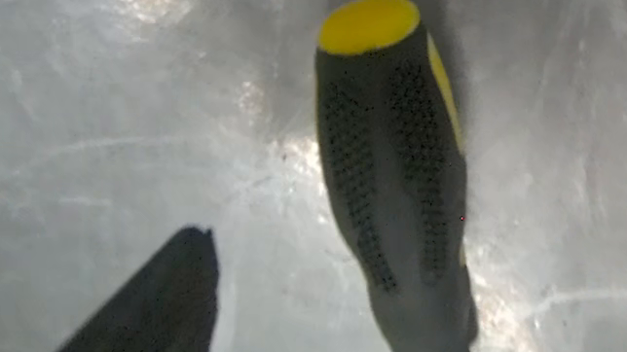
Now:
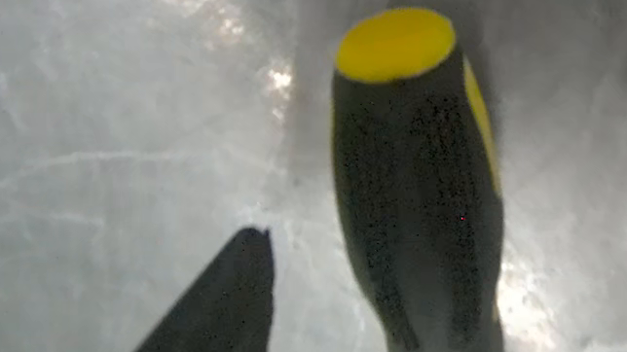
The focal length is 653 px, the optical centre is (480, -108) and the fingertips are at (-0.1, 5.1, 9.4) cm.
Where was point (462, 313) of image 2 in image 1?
[433, 252]
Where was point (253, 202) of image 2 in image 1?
[246, 178]
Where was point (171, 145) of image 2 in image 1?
[171, 129]
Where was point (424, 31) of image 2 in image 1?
[393, 10]
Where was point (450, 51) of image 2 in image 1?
[416, 26]
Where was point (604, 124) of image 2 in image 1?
[553, 93]
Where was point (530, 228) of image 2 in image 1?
[491, 188]
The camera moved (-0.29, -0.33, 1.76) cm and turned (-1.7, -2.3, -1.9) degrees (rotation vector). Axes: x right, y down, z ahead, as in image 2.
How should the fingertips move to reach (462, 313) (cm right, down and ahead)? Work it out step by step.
Match in image 1: (433, 252)
Lens distortion: small
With the camera's turn undone = (433, 252) rotated by (1.7, 2.3, 1.9) degrees = (448, 225)
Parallax in y = 225 - 313 = -88 px
Pixels from centre = 225 - (-108) = 333 px
Depth = (focal length × move down - pixels from centre × move ahead) / parallax = (653 × (-0.33) - 333 × 1.76) / (-88) = (-215.49 - 586.08) / (-88) = -801.57 / (-88) = 9.1 cm
Right of the camera ≈ -0.2 cm
Down from the camera ≈ 5.5 cm
Offset = (right, down, depth) - fingertips = (-0.2, 5.5, 9.1) - (-0.1, 5.1, 9.4) = (-0.1, 0.4, -0.3) cm
If I closed now, would that point be between the fingertips? yes
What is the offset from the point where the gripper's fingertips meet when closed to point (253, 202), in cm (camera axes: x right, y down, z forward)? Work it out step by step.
Match in image 1: (246, 178)
Lens distortion: small
With the camera's turn undone = (246, 178) rotated by (1.7, 2.3, 1.9) degrees = (269, 144)
Parallax in y = 144 - 202 = -58 px
Pixels from centre = 144 - (-108) = 252 px
Depth = (focal length × move down - pixels from centre × move ahead) / parallax = (653 × (-0.33) - 252 × 1.76) / (-58) = (-215.49 - 443.52) / (-58) = -659.01 / (-58) = 11.4 cm
Right of the camera ≈ -3.9 cm
Down from the camera ≈ 5.1 cm
Offset = (right, down, depth) - fingertips = (-3.9, 5.1, 11.4) - (-0.1, 5.1, 9.4) = (-3.8, 0.0, 2.0) cm
If I closed now, would that point be between the fingertips? no
